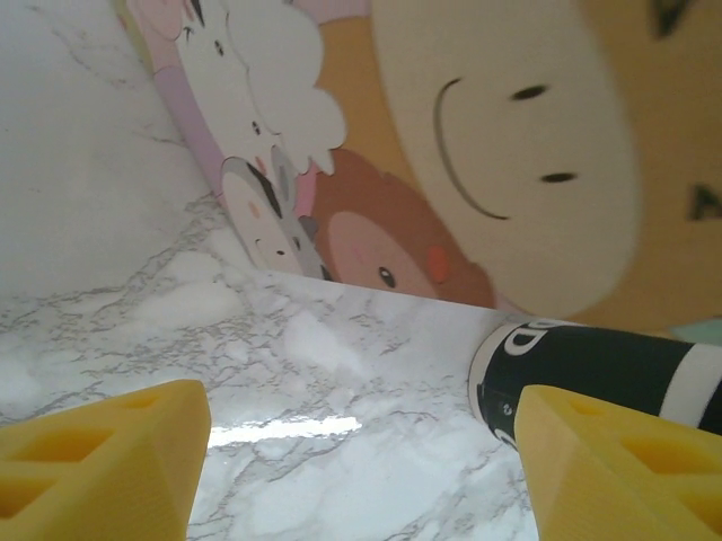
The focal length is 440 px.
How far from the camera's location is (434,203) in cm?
6.8

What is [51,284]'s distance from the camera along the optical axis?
0.437 feet

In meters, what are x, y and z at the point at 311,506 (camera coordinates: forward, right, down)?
(0.186, -0.020, 0.101)

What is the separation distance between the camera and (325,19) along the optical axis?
63 millimetres

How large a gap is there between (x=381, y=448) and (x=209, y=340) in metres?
0.097

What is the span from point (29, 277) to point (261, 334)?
7.6 centimetres

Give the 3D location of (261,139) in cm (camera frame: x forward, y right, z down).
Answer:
(10.6, -2.4, -3.1)

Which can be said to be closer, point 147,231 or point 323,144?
point 323,144

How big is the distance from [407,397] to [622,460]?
15.2 centimetres

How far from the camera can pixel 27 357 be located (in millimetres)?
131

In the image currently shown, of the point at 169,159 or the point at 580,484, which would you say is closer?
the point at 580,484

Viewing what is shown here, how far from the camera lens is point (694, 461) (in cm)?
6.4

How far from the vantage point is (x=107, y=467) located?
2.38 inches

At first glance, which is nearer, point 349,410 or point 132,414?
point 132,414

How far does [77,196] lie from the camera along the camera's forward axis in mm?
135

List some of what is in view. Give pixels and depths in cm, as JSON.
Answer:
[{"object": "black-and-white cylinder", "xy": [598, 378], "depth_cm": 17.1}]

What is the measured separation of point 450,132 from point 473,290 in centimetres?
2.8

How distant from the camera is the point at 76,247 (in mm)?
136
